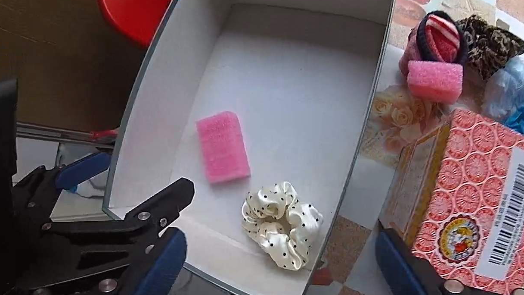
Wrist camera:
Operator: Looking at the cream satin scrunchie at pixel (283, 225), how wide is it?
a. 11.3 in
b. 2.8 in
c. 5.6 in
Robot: b
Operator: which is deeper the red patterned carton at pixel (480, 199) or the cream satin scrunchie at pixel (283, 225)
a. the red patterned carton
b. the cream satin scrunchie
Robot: b
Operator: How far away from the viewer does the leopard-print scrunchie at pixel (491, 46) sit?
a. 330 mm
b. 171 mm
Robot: b
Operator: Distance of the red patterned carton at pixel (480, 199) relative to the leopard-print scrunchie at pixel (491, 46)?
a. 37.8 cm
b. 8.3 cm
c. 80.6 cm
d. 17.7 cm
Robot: d
